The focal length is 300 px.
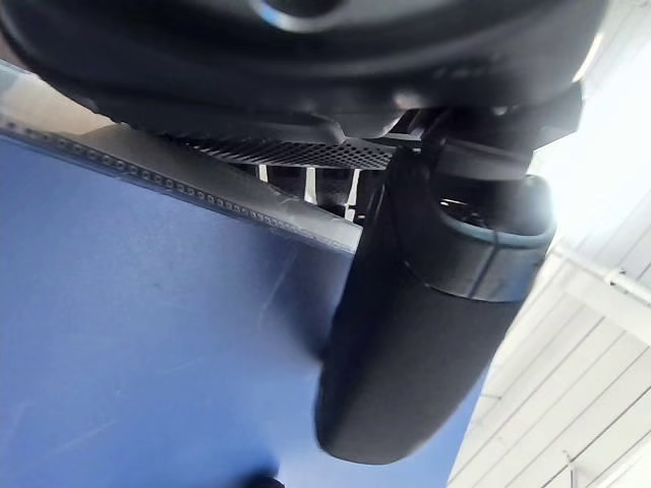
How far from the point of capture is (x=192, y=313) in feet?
0.260

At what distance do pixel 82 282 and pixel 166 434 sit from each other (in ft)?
0.154

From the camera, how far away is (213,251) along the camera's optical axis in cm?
7.9

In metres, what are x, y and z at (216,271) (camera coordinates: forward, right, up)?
(0.080, -0.032, -0.003)

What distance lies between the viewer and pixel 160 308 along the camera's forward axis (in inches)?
2.96

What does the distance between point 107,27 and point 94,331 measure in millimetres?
62

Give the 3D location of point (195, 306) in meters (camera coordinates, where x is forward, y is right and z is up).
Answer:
(0.079, -0.037, -0.012)

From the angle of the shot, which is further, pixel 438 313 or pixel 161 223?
pixel 161 223

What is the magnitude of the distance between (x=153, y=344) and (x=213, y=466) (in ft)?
0.147

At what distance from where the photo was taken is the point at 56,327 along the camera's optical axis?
6.6 centimetres

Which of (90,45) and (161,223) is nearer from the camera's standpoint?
(90,45)

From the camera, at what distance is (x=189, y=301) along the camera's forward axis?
0.078 meters

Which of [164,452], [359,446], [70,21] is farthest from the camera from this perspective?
[164,452]

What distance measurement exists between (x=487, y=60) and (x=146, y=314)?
84 millimetres

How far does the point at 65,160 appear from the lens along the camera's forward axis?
61 mm

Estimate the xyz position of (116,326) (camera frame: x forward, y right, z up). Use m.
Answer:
(0.072, -0.052, -0.016)

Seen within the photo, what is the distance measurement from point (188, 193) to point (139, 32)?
0.043m

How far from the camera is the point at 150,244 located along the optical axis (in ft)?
0.233

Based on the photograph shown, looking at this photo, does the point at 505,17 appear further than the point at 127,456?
No

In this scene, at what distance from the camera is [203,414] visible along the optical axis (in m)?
0.087

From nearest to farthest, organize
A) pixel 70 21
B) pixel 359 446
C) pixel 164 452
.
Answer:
1. pixel 70 21
2. pixel 359 446
3. pixel 164 452

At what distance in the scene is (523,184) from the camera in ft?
0.156
